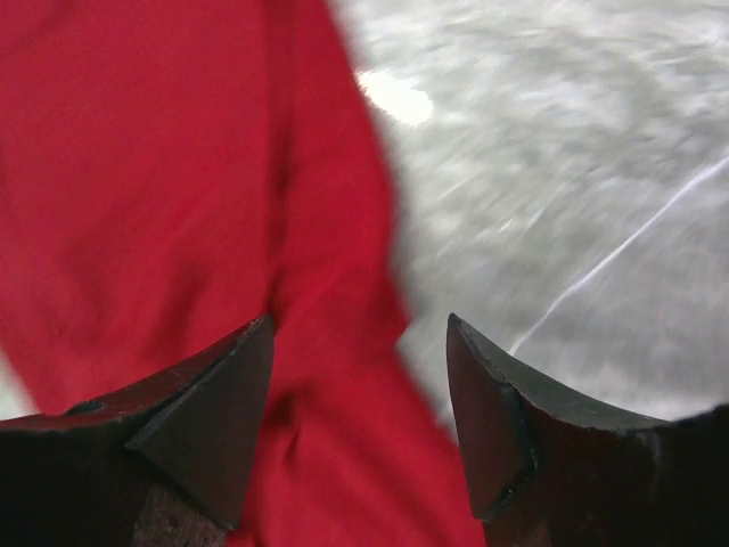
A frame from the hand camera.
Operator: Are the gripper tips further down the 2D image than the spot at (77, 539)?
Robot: No.
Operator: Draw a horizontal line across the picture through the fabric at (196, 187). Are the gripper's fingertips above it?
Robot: No.
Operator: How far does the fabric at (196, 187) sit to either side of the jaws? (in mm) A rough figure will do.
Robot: Left by 77 mm.
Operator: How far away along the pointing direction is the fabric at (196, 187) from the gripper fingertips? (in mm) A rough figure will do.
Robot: ~80 mm.
